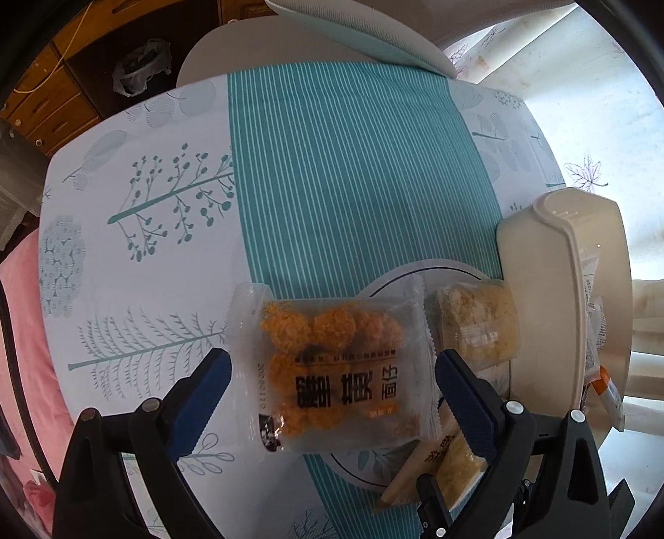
What's the range from the camera to the spot at (169, 100)?
A: 15.8 centimeters B: 8.6 centimeters
Answer: A
Depth order question: does the spot at (401, 432) come after the spot at (264, 238) going away from the camera?
A: Yes B: No
Answer: B
The spot at (358, 396) is how far from the spot at (169, 100)?
A: 15.3 centimeters B: 26.7 centimeters C: 46.7 centimeters
Answer: B
the spot at (463, 313) further from lens than the spot at (358, 396)
A: Yes B: No
Answer: A
Need the farther of the spot at (299, 235) and the spot at (473, 172) from the camera.
A: the spot at (473, 172) B: the spot at (299, 235)
Answer: A
